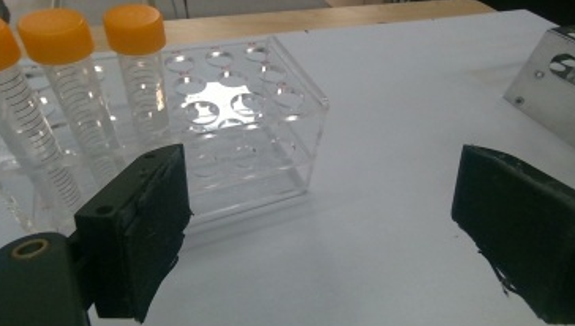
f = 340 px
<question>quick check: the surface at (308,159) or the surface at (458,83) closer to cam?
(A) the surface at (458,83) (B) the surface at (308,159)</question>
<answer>(B)</answer>
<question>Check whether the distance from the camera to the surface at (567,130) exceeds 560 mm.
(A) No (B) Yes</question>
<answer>(A)</answer>
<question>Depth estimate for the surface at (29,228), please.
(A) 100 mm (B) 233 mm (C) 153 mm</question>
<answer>(C)</answer>
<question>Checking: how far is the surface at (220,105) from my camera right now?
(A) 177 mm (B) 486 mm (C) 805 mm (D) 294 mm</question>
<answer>(A)</answer>
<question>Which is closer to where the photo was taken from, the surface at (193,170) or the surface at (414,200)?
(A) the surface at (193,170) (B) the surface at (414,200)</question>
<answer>(A)</answer>
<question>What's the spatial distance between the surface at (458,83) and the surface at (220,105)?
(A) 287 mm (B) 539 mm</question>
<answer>(A)</answer>
